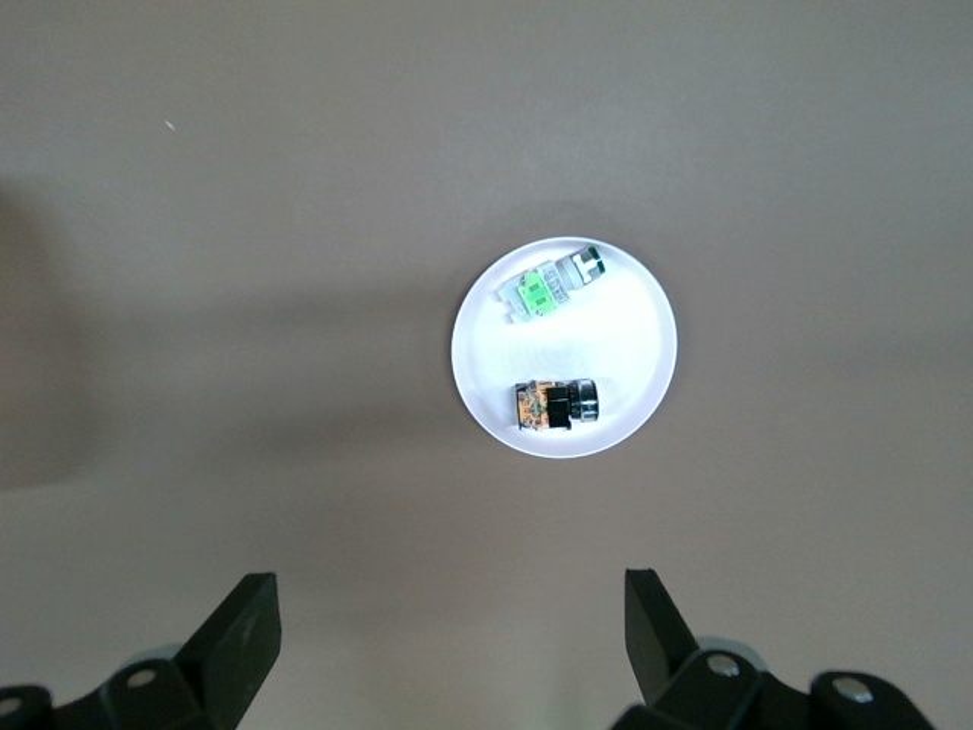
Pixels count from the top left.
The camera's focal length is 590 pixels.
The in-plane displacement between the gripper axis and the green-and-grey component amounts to 49mm to the right and 83mm up.
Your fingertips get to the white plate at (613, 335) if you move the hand 117mm to the right, 48mm up and 335mm forward.
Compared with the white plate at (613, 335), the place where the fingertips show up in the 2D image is lower.
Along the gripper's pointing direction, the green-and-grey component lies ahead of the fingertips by 300mm.
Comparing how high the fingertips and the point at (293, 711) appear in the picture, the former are higher.
